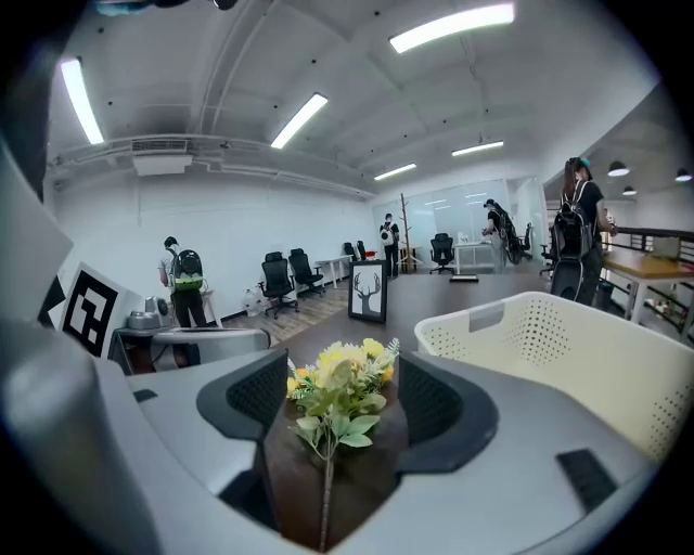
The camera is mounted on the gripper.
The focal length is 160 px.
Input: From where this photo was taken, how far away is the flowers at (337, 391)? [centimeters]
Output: 20.1 centimeters from the camera.
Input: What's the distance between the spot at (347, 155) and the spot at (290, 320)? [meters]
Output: My estimate is 4.570 meters.
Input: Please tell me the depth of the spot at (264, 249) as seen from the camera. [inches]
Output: It's about 135.9 inches away.
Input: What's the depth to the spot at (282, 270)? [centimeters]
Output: Around 324.0 centimeters.
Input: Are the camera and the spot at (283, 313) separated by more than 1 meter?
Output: yes
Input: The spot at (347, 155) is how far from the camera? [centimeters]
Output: Somewhere near 413.7 centimeters.
